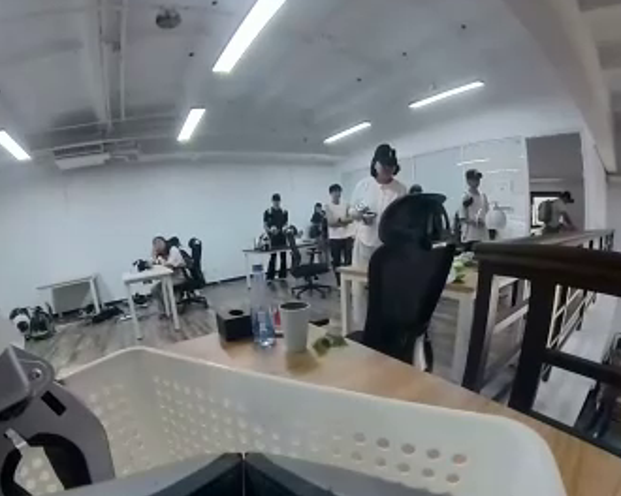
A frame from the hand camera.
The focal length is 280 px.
camera to pixel (119, 233) distance pls
A: 2.40 m
B: 4.49 m

B

What's the distance from my viewpoint to pixel (191, 218)?
A: 5.16 m
B: 3.02 m

A

Quick check: how far is pixel (191, 218) from pixel (234, 391)?
A: 23.58 m
B: 11.34 m
C: 49.01 m
D: 5.46 m

D

Which has the larger distance to the camera, pixel (164, 265) or pixel (251, 108)?
A: pixel (164, 265)
B: pixel (251, 108)

B

What distance separates pixel (234, 391) from the camera?
A: 0.20 m
B: 0.33 m
C: 0.55 m
D: 0.12 m

A

What's the range from the camera to pixel (324, 85)?
A: 9.63 m
B: 1.28 m
C: 4.92 m
D: 2.51 m

C

Find the distance between pixel (164, 64) and the camera.
A: 1.46 m
B: 2.20 m
C: 0.97 m
D: 3.32 m

D

From pixel (324, 85), how far is pixel (251, 108)?
A: 2.06 m
B: 1.38 m

B

